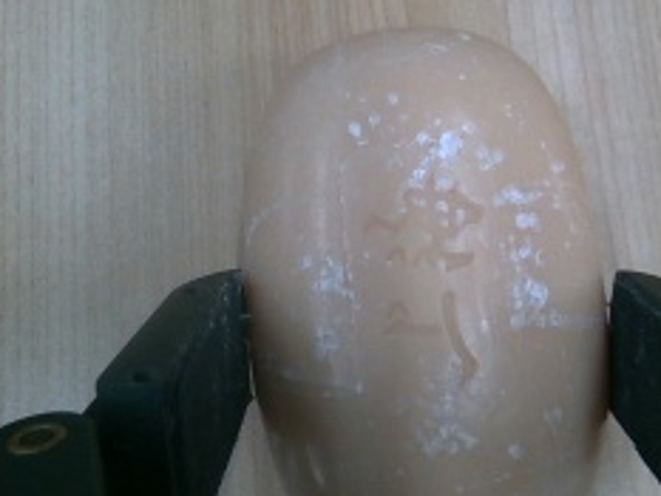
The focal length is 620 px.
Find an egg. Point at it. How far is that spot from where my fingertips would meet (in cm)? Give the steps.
Where the fingertips would meet: pixel (427, 330), depth ≈ 11.2 cm
Egg: pixel (424, 259), depth ≈ 7.8 cm
Ahead = object depth - fingertip depth = 7.8 - 11.2 = -3.4 cm
Right of the fingertips ≈ -0.3 cm
Down from the fingertips ≈ -1.1 cm
Distance = √(ahead² + right² + down²) = √((-3.4)² + (-0.3)² + (-1.1)²) = 3.6 cm
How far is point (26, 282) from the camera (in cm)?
11.7
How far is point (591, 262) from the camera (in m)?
0.08
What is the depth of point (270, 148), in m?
0.09
